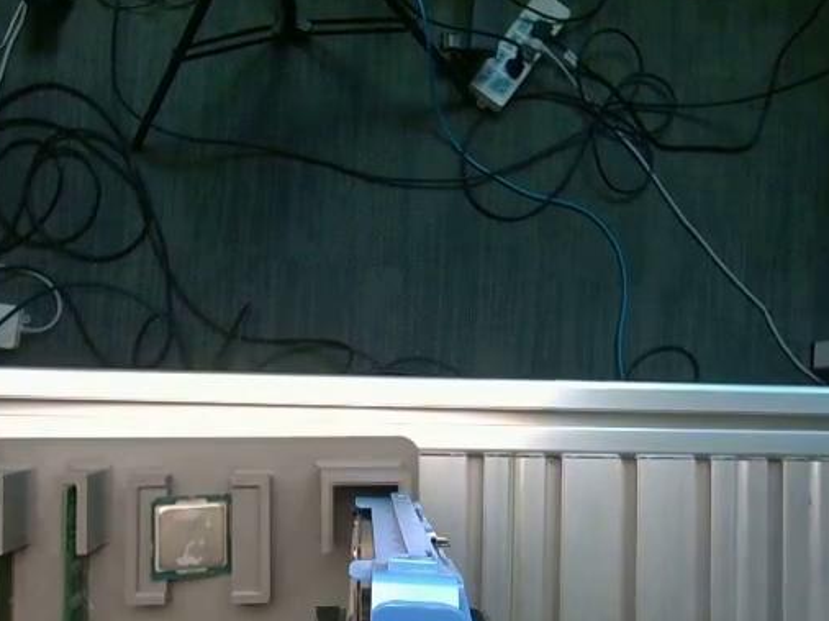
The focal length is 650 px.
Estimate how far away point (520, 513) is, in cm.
32.6
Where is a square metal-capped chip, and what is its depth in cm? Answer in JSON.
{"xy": [194, 539], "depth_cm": 29.9}
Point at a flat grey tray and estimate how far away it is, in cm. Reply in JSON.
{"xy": [200, 474], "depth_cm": 30.7}
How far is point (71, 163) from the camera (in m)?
1.14
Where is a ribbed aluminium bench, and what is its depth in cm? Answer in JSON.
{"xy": [667, 603], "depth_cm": 32.9}
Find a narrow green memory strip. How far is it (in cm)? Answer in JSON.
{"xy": [74, 589], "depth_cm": 28.5}
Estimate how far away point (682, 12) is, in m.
1.22
